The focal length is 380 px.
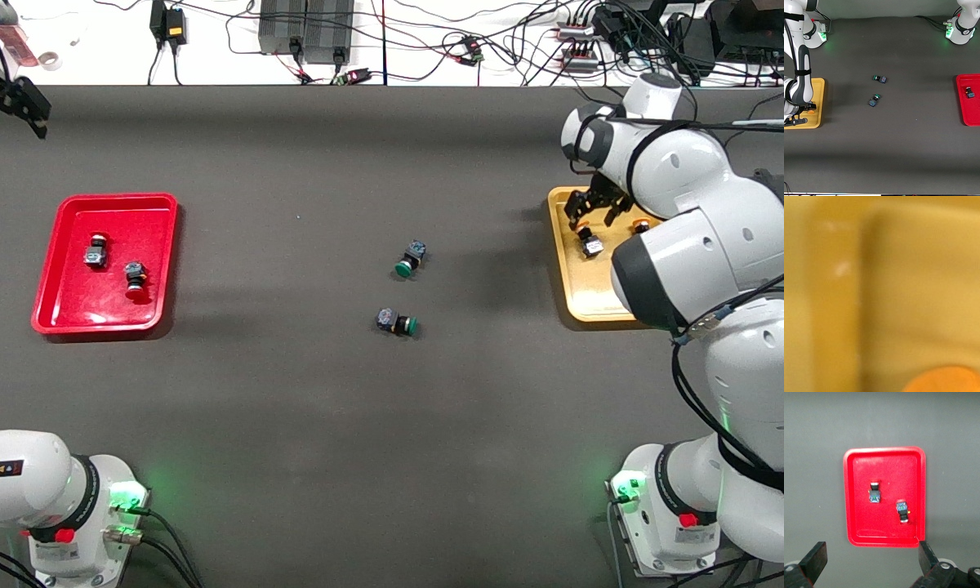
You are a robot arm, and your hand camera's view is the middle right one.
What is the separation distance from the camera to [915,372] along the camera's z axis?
0.19 m

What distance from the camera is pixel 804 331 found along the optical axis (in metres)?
0.16

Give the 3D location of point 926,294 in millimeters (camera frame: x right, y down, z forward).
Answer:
(21, 0, 172)

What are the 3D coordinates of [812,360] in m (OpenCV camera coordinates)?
(-0.028, 0.028, 0.164)

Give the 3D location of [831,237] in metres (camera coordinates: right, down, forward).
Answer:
(-0.019, -0.022, 0.156)

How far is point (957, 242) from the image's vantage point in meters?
0.16

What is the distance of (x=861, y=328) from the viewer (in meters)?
0.18

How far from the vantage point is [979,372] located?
17.7 centimetres

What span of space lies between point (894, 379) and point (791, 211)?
93 millimetres

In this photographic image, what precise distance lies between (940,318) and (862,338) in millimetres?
39

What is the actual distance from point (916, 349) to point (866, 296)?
0.03 metres

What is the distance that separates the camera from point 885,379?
0.19 m

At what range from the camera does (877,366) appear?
0.625 feet

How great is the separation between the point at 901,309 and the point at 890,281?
1.4 centimetres

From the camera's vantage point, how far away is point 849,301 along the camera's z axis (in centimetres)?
17.7

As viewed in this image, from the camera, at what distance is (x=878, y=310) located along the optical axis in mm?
181
